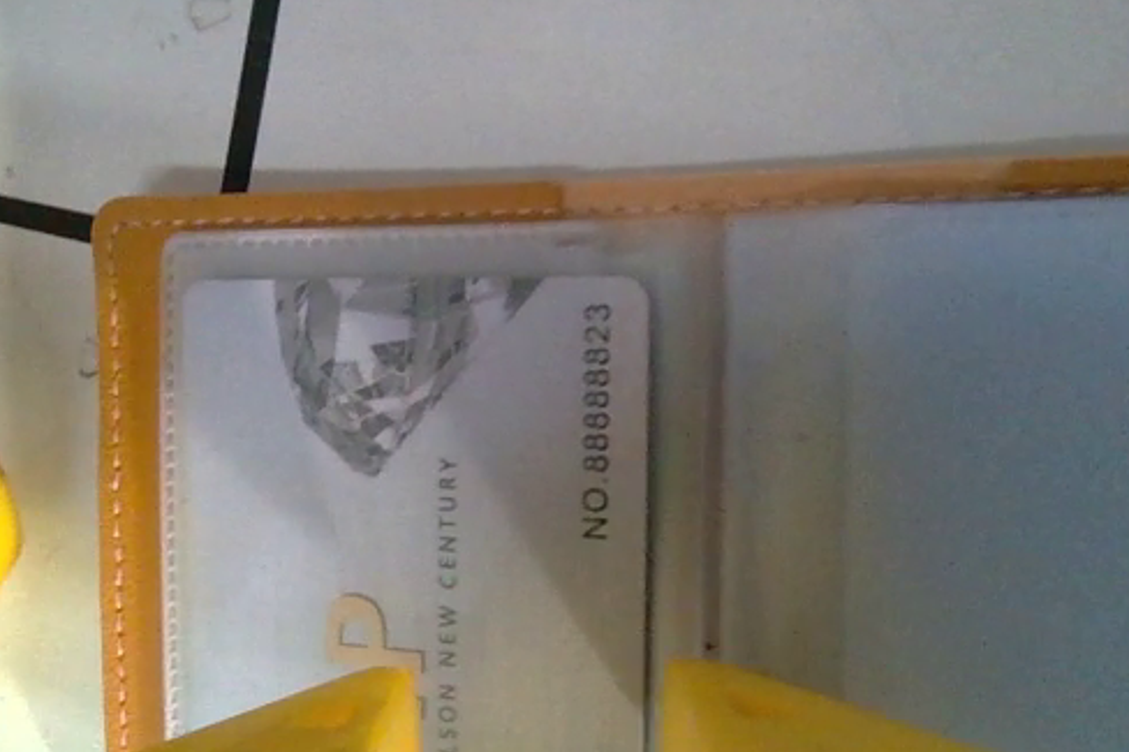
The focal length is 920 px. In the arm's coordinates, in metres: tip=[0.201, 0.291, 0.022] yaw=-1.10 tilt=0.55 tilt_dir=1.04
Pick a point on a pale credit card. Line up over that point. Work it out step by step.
Pale credit card: pixel (406, 473)
Where the gripper would land: (549, 699)
Error right in the picture ≈ -0.015 m
Error up in the picture ≈ 0.023 m
Picture right, in the arm's axes = (cos(yaw), sin(yaw)) = (cos(-1.10), sin(-1.10)) = (0.454, -0.891)
Picture up, in the arm's axes = (-sin(yaw), cos(yaw)) = (0.891, 0.454)
Move = error right × picture right + error up × picture up = -0.015 × (0.454, -0.891) + 0.023 × (0.891, 0.454) = (0.014, 0.024) m
New position = tip + move = (0.201, 0.291) + (0.014, 0.024) = (0.215, 0.315) m
Length of the move = √(0.014² + 0.024²) = 0.028 m
Lined up before the move (within 0.02 m)? 0.028 ≥ 0.02, so no
